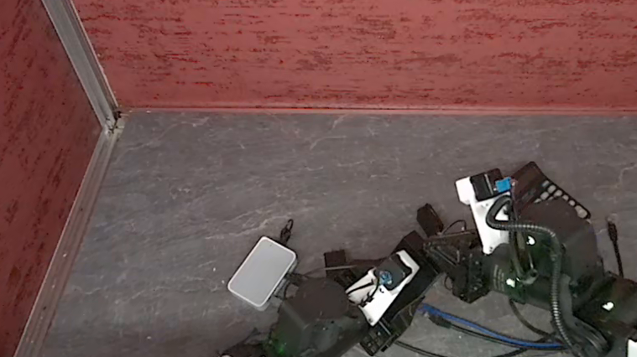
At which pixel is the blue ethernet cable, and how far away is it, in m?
(463, 323), 0.947 m
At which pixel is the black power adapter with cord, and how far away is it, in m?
(302, 279), 0.985 m
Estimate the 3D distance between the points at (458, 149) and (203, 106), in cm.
53.8
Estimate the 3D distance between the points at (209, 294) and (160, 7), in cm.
51.5
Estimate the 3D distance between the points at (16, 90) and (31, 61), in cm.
6.8
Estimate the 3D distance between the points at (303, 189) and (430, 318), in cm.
33.9
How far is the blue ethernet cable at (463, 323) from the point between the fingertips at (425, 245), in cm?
22.7
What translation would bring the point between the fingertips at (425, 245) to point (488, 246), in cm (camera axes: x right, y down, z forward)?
6.4, -1.1, -9.4
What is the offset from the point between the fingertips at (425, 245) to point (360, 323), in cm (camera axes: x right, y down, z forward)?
-8.2, 8.5, -6.0
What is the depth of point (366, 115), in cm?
125.1
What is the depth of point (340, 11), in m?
1.08
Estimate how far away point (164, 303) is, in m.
0.96
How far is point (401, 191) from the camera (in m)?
1.12
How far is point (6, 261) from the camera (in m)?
0.93
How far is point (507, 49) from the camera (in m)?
1.15
